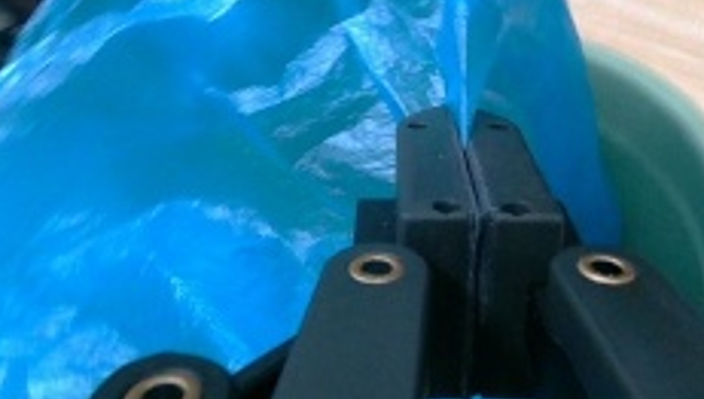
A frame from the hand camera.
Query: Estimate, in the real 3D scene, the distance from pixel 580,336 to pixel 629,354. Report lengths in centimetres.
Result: The vector from pixel 580,336 to pixel 629,354 has a length of 0.6 centimetres.
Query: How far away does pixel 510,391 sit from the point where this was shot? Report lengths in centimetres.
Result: Pixel 510,391 is at a depth of 8.6 centimetres.
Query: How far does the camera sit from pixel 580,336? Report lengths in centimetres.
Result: The depth of pixel 580,336 is 6.7 centimetres.
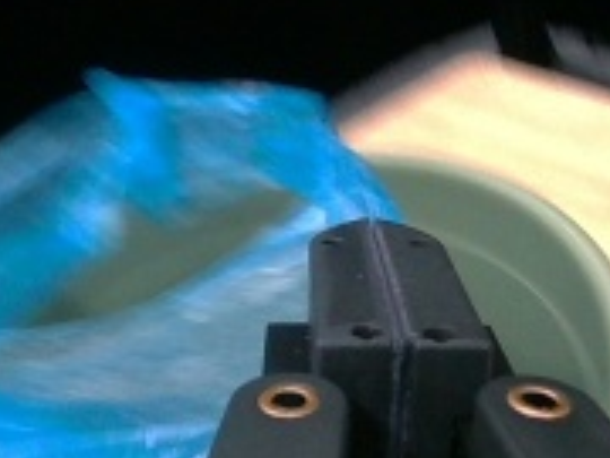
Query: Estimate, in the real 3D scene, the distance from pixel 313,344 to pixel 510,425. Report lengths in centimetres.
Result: The vector from pixel 313,344 to pixel 510,425 has a length of 2.3 centimetres.
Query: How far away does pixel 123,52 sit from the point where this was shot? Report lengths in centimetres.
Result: Pixel 123,52 is at a depth of 119.5 centimetres.
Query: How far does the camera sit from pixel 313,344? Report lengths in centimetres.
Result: The depth of pixel 313,344 is 8.0 centimetres.
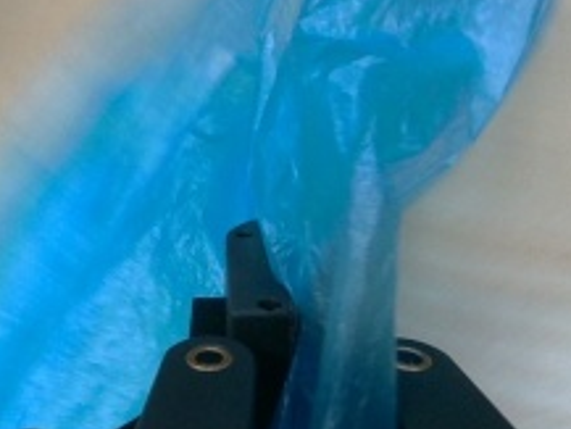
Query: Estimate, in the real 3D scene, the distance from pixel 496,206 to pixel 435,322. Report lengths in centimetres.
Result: The vector from pixel 496,206 to pixel 435,322 has a length of 3.7 centimetres.
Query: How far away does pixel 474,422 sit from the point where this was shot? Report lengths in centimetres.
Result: Pixel 474,422 is at a depth of 6.4 centimetres.
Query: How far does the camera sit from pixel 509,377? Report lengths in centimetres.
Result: The depth of pixel 509,377 is 12.9 centimetres.
